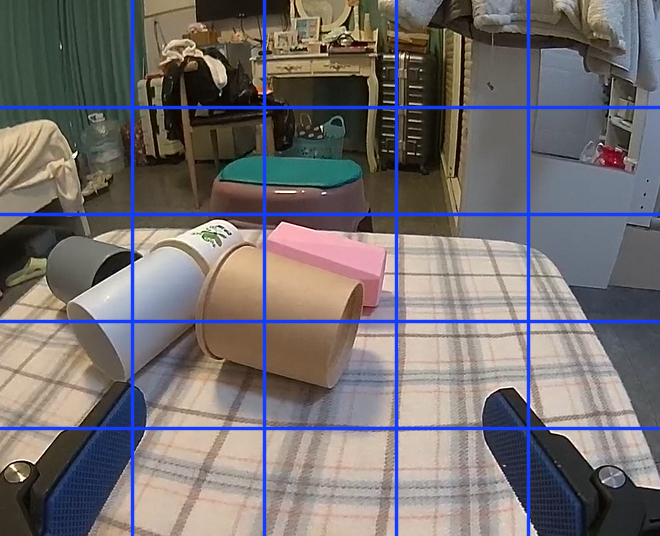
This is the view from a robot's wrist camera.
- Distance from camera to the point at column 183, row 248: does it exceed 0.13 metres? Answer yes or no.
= Yes.
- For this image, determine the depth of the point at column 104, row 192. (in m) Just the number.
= 2.30
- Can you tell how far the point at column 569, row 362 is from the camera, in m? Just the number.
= 0.27
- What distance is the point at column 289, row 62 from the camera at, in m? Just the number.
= 2.17
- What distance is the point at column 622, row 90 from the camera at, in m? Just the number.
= 2.18
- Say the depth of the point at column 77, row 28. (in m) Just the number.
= 2.67
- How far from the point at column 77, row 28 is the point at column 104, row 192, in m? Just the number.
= 1.91
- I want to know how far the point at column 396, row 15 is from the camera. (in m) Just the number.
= 0.78
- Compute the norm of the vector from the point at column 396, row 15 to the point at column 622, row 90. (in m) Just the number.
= 2.54
